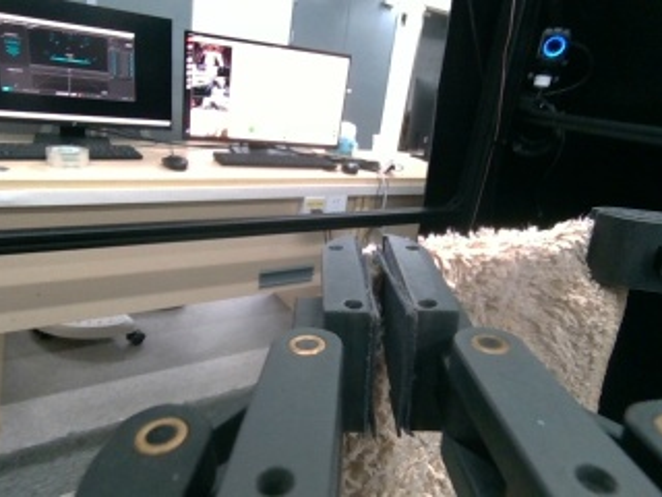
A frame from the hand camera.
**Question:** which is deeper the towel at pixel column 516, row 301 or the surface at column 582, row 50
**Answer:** surface at column 582, row 50

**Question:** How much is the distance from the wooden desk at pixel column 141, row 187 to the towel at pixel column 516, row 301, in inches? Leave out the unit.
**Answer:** 46.7

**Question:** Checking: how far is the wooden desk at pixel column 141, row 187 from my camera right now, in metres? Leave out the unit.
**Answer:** 1.186

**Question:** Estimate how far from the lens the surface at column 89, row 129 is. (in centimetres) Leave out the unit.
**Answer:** 152.2

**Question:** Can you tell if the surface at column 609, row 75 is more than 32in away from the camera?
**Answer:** yes

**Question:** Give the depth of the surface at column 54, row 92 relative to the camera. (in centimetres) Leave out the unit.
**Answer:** 134.5

